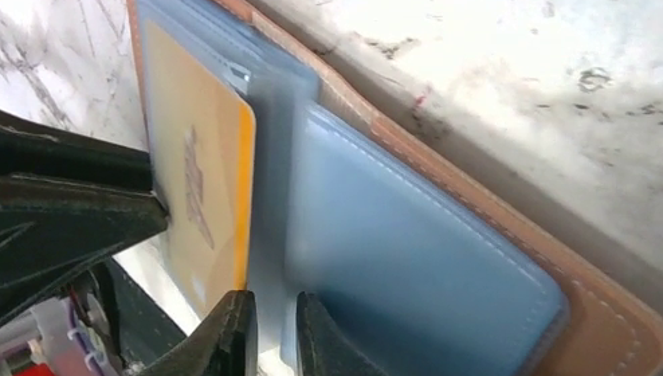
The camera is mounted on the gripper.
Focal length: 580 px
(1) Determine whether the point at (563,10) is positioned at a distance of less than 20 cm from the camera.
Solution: yes
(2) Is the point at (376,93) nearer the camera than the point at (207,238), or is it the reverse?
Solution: point at (376,93)
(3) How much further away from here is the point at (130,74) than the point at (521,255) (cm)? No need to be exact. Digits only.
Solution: 12
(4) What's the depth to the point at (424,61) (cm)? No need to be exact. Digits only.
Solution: 11
